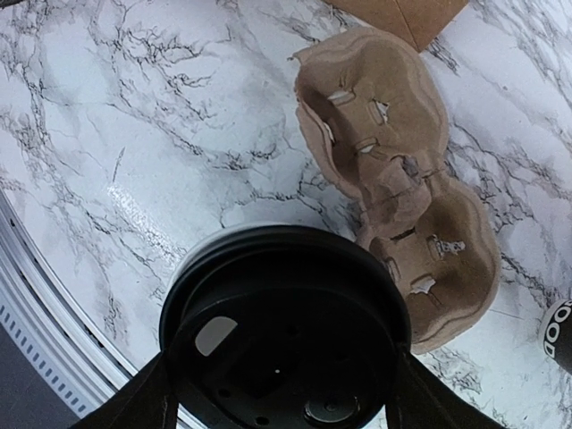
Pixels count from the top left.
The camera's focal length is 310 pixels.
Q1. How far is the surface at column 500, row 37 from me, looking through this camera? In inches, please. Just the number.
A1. 8.4

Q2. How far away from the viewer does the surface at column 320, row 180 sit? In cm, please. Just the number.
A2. 22.3

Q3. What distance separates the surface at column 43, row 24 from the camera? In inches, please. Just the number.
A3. 8.6

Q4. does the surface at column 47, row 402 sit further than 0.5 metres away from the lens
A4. No

